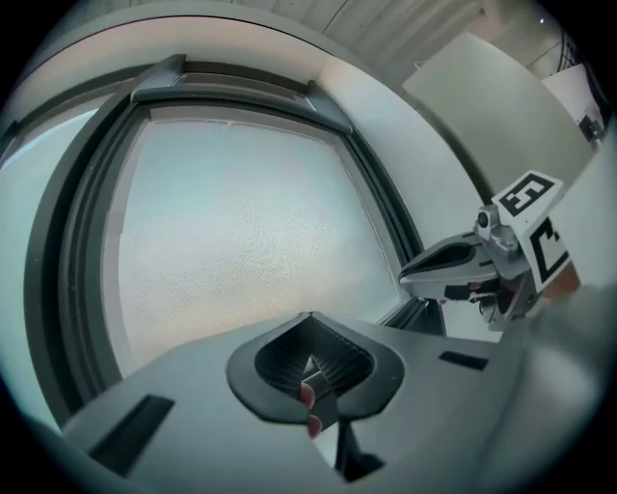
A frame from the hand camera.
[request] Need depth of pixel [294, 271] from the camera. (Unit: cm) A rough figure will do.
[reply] It's 31 centimetres away.
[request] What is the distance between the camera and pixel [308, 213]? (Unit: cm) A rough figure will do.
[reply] The camera is 39 centimetres from pixel [308, 213].
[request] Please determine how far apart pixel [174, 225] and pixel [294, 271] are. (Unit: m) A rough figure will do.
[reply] It comes to 0.26 metres.
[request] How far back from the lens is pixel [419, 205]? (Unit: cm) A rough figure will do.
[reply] 44 centimetres.
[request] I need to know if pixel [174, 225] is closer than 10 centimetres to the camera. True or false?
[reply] false
